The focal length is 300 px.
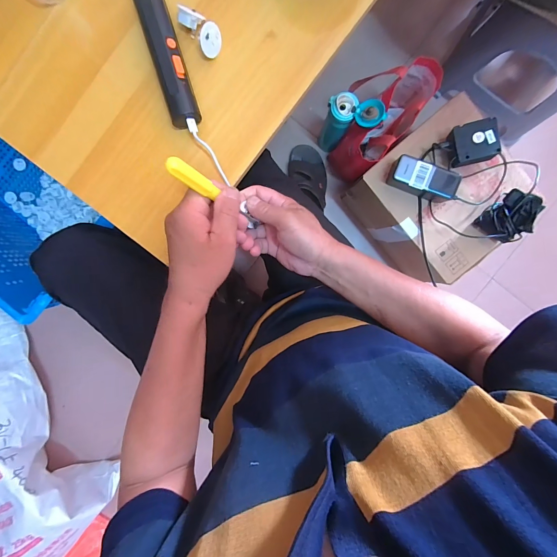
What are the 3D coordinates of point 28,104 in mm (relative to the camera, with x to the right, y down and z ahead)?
(-313, -218, 371)

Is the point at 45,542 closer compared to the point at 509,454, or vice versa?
the point at 509,454

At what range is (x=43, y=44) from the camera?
365 mm

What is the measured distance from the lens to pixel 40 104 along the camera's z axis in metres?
0.372

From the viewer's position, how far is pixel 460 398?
205mm

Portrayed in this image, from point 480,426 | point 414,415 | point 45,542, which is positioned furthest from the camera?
point 45,542

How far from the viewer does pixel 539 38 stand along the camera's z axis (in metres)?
0.587

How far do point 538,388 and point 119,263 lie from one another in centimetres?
46.2

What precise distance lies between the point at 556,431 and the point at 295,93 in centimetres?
40.1

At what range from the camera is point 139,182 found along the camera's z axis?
371 mm

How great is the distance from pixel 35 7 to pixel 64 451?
1072 millimetres

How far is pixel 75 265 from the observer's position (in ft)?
1.316

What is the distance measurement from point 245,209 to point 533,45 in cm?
72.5

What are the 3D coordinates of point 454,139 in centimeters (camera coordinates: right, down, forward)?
(35.1, -27.6, 59.0)

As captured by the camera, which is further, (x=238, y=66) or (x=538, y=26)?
(x=538, y=26)

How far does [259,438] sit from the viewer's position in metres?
0.284

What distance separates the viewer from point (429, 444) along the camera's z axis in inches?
7.34

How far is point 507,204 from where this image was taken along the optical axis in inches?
23.56

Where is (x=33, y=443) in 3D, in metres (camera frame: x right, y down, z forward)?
(-0.646, 0.437, 0.782)

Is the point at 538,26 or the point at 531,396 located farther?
the point at 538,26

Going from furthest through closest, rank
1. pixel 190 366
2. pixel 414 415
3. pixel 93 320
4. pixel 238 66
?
pixel 93 320 > pixel 238 66 > pixel 190 366 > pixel 414 415

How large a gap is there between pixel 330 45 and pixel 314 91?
0.506m

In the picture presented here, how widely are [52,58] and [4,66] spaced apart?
59 mm
